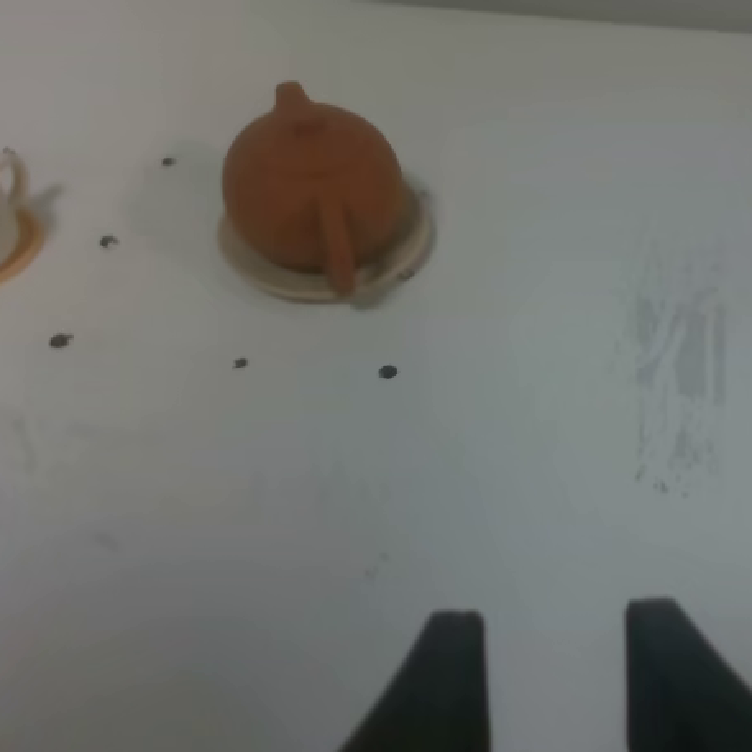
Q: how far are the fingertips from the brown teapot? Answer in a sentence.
That's about 38.0 centimetres.
